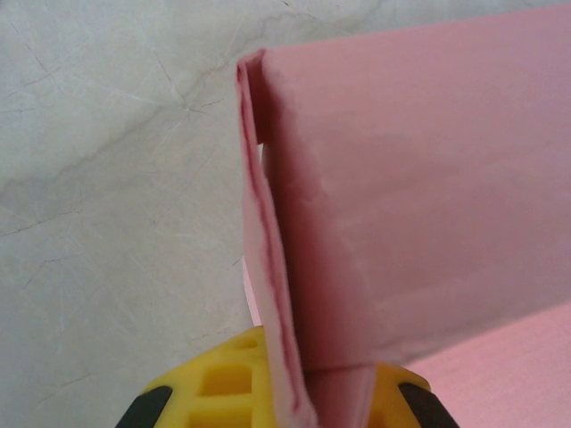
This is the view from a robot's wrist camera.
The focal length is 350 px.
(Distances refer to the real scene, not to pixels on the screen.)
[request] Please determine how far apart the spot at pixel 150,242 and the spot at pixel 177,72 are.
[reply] Estimated: 7.2 cm.
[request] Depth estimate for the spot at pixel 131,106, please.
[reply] 13.9 cm.
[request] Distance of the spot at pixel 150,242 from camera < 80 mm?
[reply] no
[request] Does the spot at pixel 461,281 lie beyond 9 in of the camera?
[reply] no
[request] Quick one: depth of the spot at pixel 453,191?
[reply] The spot at pixel 453,191 sits about 14.3 cm away.
